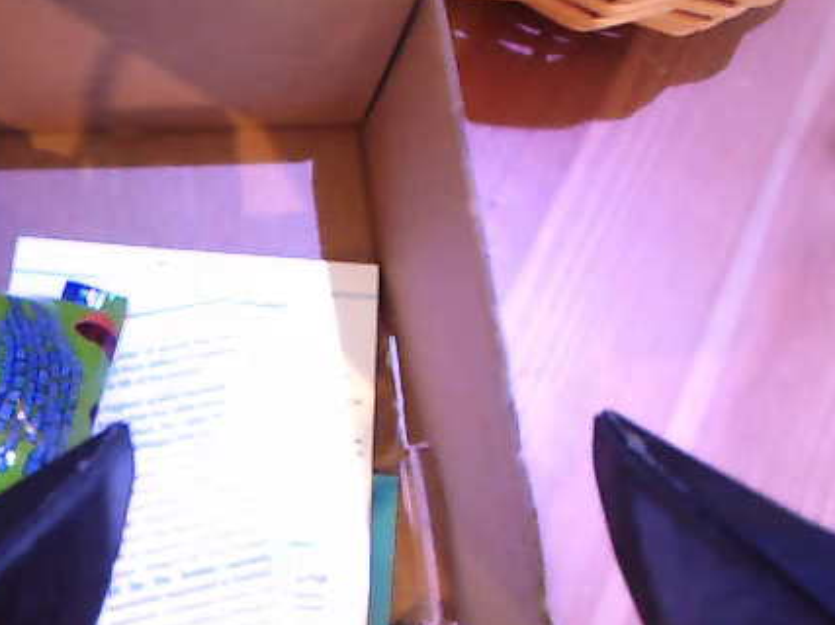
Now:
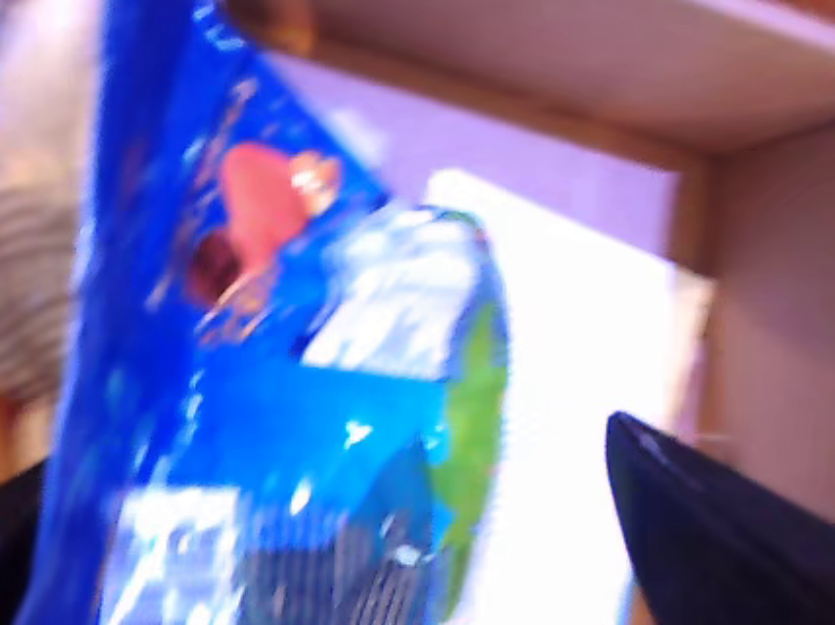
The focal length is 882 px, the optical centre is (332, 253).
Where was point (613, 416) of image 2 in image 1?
on the gripper
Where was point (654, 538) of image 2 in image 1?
on the gripper
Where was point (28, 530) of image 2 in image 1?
on the gripper
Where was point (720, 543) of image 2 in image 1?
on the gripper
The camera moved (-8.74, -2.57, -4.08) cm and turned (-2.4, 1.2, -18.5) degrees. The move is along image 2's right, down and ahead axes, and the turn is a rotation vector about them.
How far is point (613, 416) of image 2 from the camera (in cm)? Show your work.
Same point in image 1: it moves with the camera, so can't triangulate
Depth ~ 13.2 cm
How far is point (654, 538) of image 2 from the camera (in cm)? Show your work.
Same point in image 1: it moves with the camera, so can't triangulate
Depth ~ 11.5 cm
